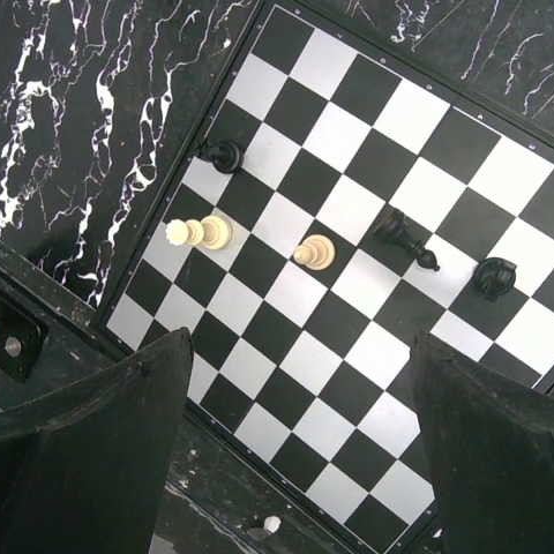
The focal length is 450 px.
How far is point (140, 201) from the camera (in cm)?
38.8
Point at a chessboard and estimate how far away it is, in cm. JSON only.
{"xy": [418, 196], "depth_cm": 29.3}
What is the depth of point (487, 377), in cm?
10.0
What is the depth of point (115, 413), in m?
0.089
